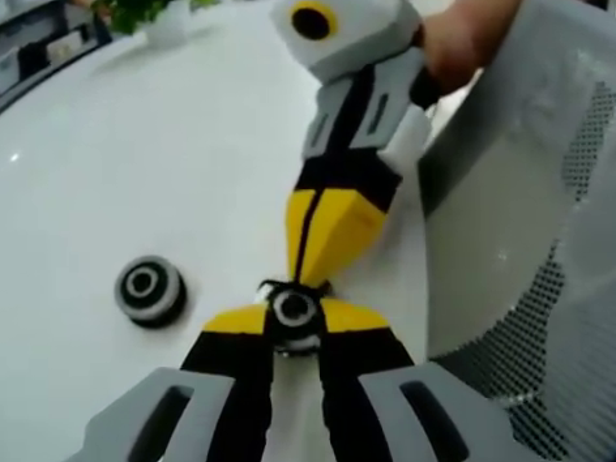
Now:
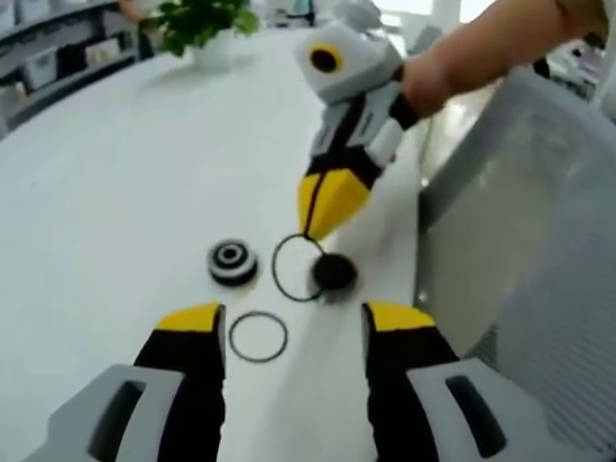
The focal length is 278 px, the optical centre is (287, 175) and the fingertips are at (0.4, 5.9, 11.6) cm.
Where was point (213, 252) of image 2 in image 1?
[123, 279]
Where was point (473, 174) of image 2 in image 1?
[482, 148]
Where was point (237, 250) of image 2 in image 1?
[152, 276]
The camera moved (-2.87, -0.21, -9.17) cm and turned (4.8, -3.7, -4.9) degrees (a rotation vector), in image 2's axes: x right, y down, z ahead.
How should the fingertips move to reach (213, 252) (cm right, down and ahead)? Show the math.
Match in image 1: (123, 279)
Lens distortion: too large to triangulate
Depth ≈ 22.7 cm
Right of the camera ≈ -6.4 cm
Down from the camera ≈ 6.6 cm
From the fingertips = (right, down, depth) − fingertips = (-6.4, 6.6, 22.7) − (0.4, 5.9, 11.6) = (-6.8, 0.7, 11.1) cm
If I closed now, would that point be between the fingertips? no
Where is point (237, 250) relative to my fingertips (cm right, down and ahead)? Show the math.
Match in image 1: (152, 276)
Lens distortion: too large to triangulate
Depth ≈ 22.7 cm
Right of the camera ≈ -4.2 cm
Down from the camera ≈ 6.4 cm
From the fingertips = (right, down, depth) − fingertips = (-4.2, 6.4, 22.7) − (0.4, 5.9, 11.6) = (-4.6, 0.5, 11.1) cm
If I closed now, would that point be between the fingertips? no
